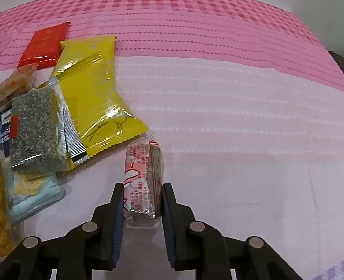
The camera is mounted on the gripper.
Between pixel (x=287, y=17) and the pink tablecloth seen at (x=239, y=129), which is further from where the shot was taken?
Pixel (x=287, y=17)
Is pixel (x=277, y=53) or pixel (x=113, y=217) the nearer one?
Pixel (x=113, y=217)
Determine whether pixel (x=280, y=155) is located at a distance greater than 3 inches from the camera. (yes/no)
Yes
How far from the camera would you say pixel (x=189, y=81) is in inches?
Roughly 7.6 inches
